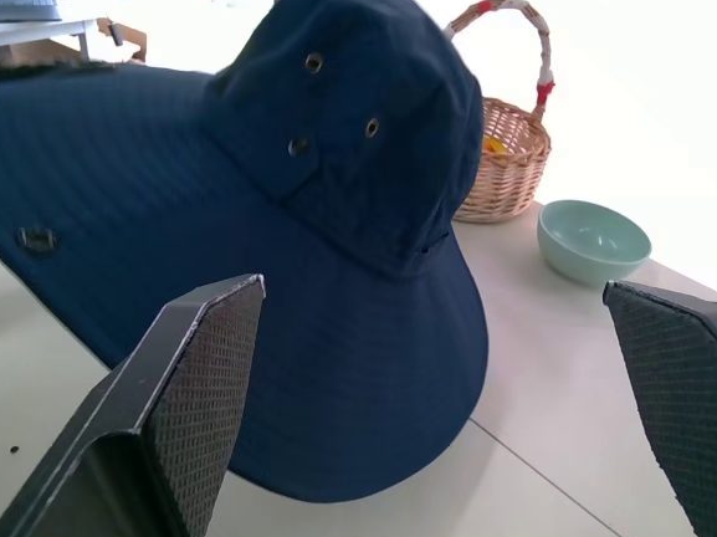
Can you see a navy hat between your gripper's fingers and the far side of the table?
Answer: Yes, there is a navy hat in view.
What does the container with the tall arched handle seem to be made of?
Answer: It seems to be made of woven wicker.
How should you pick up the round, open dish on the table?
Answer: Grip its rim gently and keep it level.
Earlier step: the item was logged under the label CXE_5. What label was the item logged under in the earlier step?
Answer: The item was logged under the label CXE_5.
How far is the mint bowl at (x=590, y=239) from me, looking through this camera? No need to be exact. Answer in a sentence.
Answer: The depth at the mint bowl at (x=590, y=239) is 617 mm.
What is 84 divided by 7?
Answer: 12
